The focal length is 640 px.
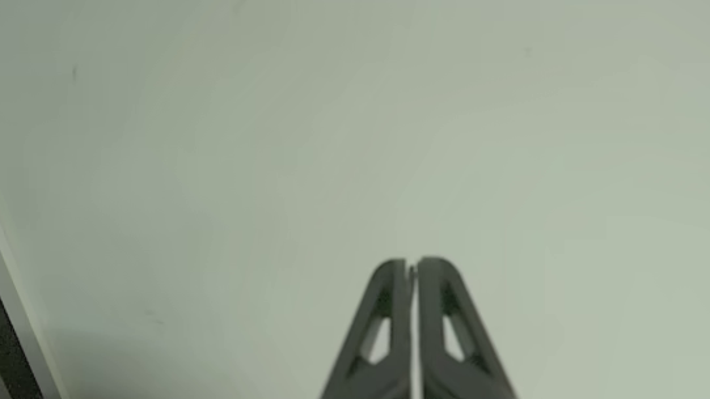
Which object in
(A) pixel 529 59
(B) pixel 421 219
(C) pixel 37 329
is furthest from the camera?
(C) pixel 37 329

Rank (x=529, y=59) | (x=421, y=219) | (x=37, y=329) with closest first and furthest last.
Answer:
1. (x=529, y=59)
2. (x=421, y=219)
3. (x=37, y=329)

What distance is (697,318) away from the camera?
0.701 m

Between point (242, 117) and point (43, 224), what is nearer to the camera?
point (242, 117)

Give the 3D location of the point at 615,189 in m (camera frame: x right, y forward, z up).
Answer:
(0.264, 0.633, 0.011)

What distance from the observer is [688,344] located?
72.1cm

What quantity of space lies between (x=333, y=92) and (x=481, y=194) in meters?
0.181

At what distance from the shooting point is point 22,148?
656 mm

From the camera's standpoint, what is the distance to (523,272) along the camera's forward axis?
0.691 m

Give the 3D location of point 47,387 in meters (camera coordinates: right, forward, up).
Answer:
(-0.384, 0.815, -0.238)

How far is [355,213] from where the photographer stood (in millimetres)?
670

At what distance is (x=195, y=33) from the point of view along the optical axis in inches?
23.07

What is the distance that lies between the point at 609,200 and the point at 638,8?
193 millimetres

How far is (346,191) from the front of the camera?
65.8 cm

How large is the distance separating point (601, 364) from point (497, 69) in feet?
1.298

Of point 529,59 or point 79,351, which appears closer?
point 529,59

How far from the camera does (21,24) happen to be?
593mm

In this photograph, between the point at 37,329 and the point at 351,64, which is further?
the point at 37,329

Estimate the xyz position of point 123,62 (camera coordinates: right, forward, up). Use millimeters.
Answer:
(-210, 605, 126)

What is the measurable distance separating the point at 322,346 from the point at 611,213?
0.363 metres

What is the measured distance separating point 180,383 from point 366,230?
0.335 meters

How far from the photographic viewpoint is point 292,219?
0.678m

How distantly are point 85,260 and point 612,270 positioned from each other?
22.80 inches
